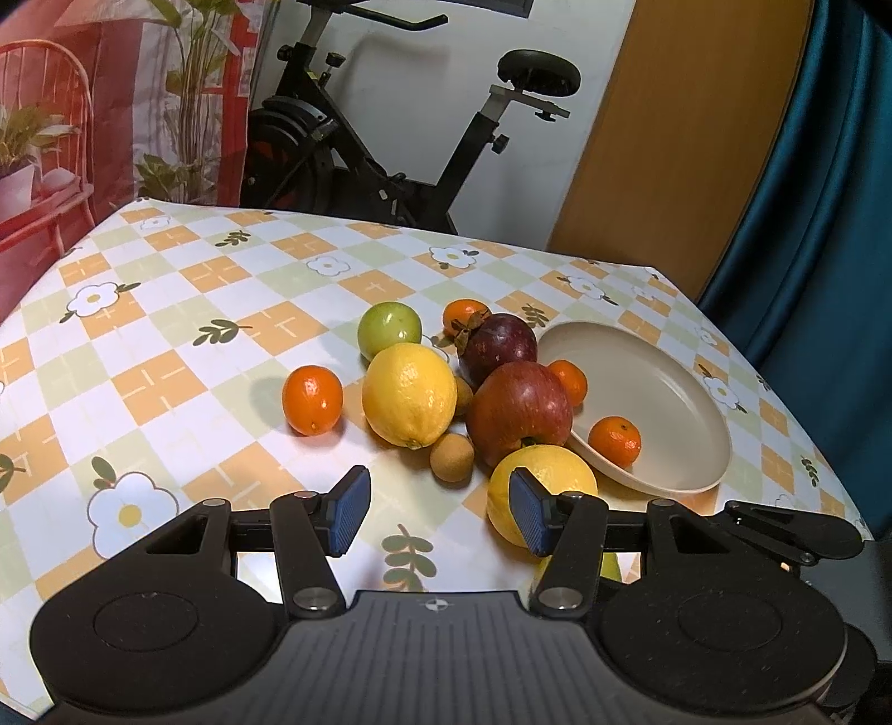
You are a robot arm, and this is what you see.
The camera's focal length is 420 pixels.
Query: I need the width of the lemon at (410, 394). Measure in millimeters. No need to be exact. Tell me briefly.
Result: Somewhere near 54 mm.
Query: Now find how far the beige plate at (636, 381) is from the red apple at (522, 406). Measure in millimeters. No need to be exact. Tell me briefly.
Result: Just about 201 mm.
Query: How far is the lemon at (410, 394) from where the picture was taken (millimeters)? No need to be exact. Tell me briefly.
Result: 226 mm from the camera.
